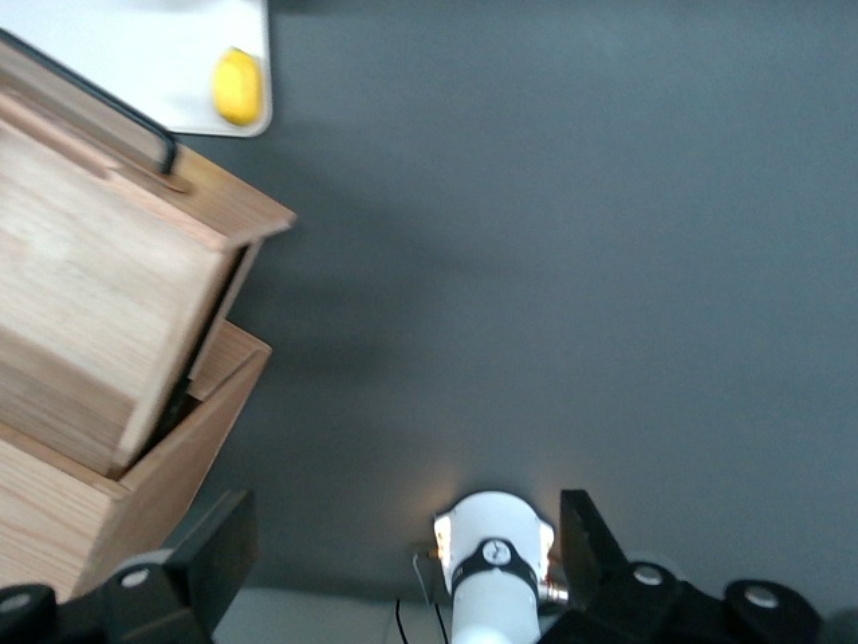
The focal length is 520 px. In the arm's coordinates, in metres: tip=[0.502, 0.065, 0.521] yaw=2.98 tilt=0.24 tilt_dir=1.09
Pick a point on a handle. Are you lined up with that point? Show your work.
Handle: pixel (170, 148)
Spot straight below the gripper: (461, 216)
Offset right in the image ≈ -0.199 m
Offset up in the image ≈ 0.096 m
Image right, in the arm's axes = (cos(yaw), sin(yaw)) = (cos(2.98), sin(2.98)) = (-0.987, 0.161)
Image up, in the arm's axes = (-sin(yaw), cos(yaw)) = (-0.161, -0.987)
Move = offset right · image right + offset up · image up = -0.199 · (-0.987, 0.161) + 0.096 · (-0.161, -0.987) = (0.181, -0.127) m
Target = tip + move = (0.502, 0.065) + (0.181, -0.127) = (0.683, -0.062) m
Distance to move = √(0.181² + (-0.127)²) = 0.221 m
Lined up (within 0.02 m)? 0.221 ≥ 0.02, so no
